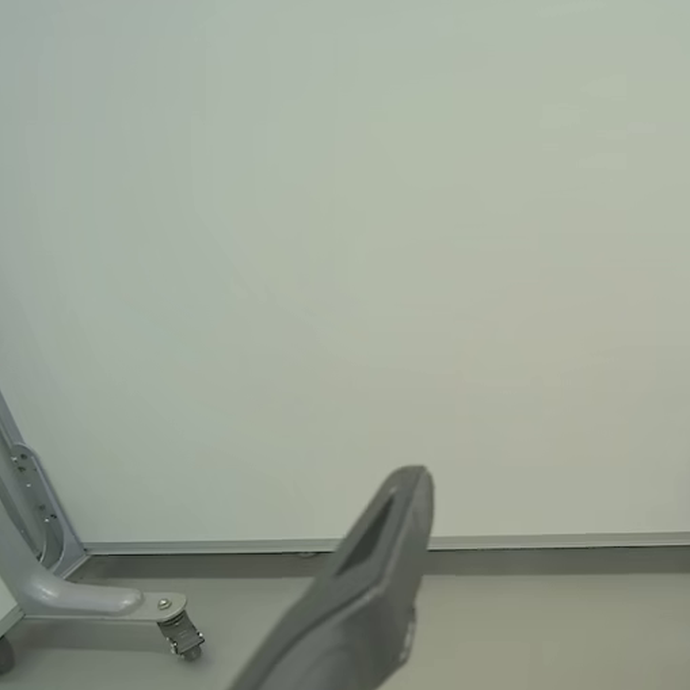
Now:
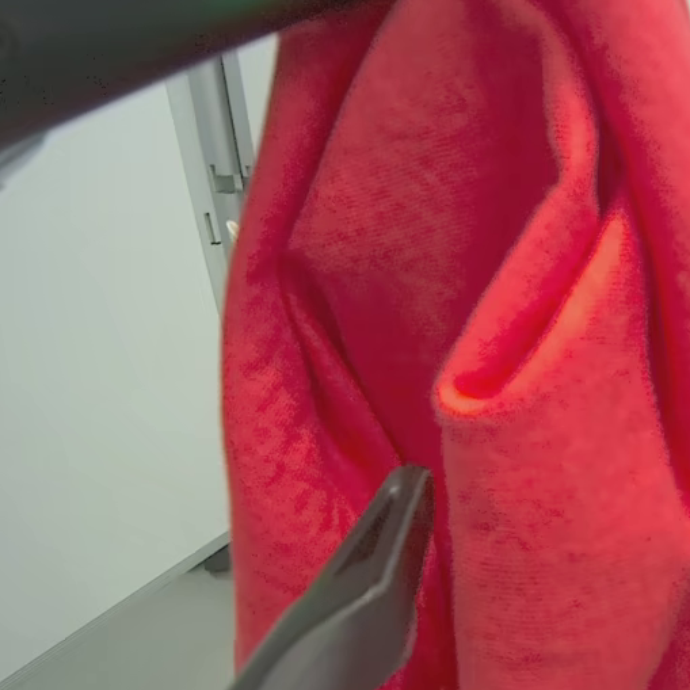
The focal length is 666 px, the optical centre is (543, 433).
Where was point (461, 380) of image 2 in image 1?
moved
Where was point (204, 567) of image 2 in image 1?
out of view
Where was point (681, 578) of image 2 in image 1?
moved
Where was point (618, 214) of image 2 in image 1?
moved
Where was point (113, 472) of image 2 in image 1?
out of view
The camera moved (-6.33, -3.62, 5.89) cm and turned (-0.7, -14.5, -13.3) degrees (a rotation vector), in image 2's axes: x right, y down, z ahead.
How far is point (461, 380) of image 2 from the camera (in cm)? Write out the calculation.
Match in image 1: it moved, so can't triangulate
Estimated depth ≈ 8.4 cm
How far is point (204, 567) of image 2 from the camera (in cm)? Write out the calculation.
Match in image 1: out of view, so can't triangulate
Estimated depth ≈ 90.5 cm
